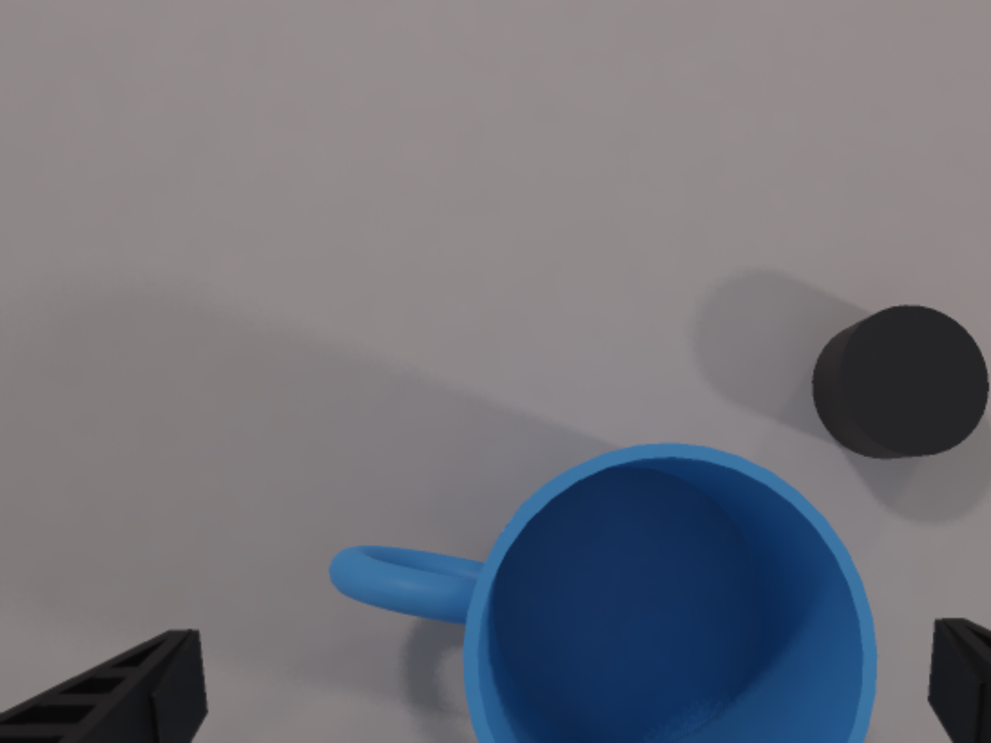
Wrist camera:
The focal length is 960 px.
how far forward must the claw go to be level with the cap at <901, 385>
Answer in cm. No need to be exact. 14
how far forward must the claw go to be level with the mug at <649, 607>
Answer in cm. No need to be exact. 14
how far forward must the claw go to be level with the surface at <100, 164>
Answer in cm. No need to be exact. 19
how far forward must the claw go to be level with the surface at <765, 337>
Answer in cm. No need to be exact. 18
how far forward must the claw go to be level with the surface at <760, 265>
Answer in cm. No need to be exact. 19
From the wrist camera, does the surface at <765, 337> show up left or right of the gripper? right
